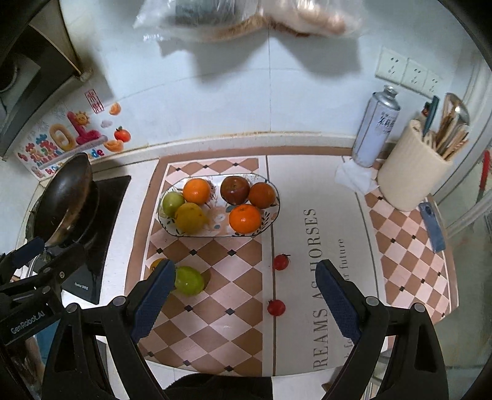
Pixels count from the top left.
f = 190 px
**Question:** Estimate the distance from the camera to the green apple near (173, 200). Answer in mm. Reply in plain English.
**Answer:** As far as I can tell, the green apple near (173, 200) is 394 mm from the camera.

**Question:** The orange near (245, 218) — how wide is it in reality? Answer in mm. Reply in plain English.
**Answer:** For the orange near (245, 218), the width is 62 mm.

